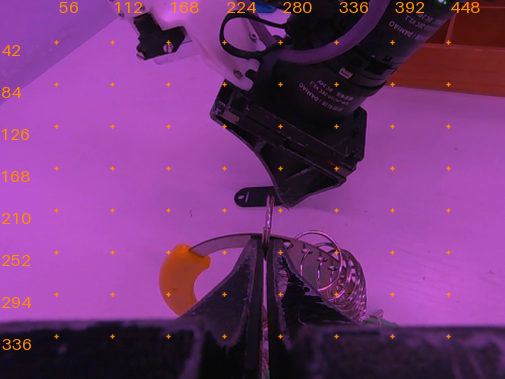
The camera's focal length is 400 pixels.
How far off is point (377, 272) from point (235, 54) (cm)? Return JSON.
{"value_cm": 17.6}
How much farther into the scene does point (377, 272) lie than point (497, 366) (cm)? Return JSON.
{"value_cm": 24.9}
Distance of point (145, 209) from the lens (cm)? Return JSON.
{"value_cm": 37.2}
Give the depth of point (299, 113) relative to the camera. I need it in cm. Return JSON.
{"value_cm": 23.6}
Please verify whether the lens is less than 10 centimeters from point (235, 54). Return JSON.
{"value": false}
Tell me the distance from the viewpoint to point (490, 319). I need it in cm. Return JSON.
{"value_cm": 24.0}
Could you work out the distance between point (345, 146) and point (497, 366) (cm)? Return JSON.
{"value_cm": 22.6}
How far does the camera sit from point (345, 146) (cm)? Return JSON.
{"value_cm": 24.8}
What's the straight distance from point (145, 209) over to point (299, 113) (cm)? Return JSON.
{"value_cm": 19.7}
